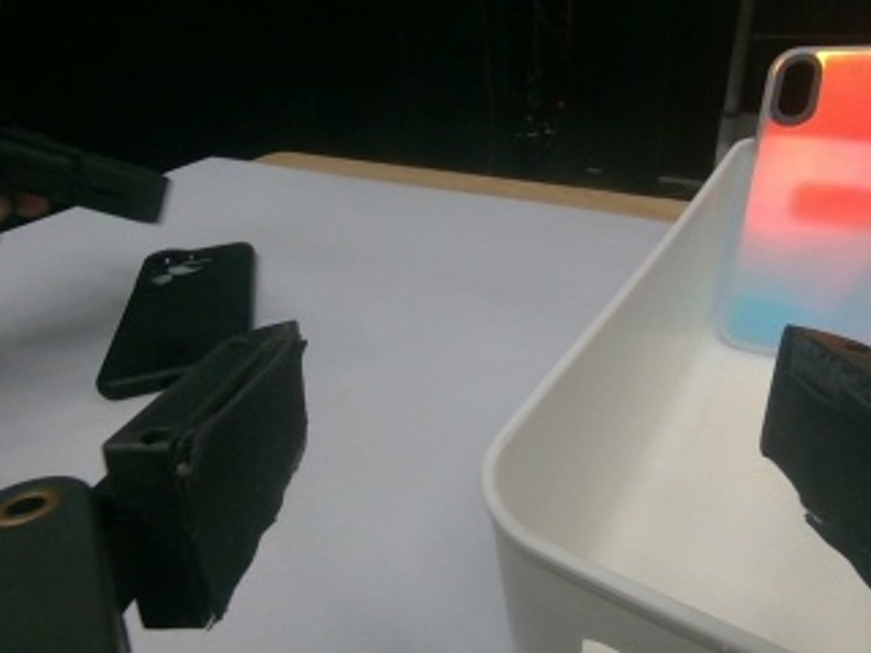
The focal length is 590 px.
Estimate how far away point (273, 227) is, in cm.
49.2
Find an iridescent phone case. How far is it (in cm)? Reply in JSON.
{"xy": [839, 191], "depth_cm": 27.9}
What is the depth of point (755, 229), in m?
0.299
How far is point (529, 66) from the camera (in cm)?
197.1
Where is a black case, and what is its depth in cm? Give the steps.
Position in the image: (178, 316)
Endpoints: (117, 328), (255, 312)
Apparent span = sqrt((255 - 117)^2 + (328 - 312)^2) = 139 px
Real span: about 8.0 cm
Depth = focal length * real span / apparent span = 590 * 8.0 / 139 = 34.0 cm
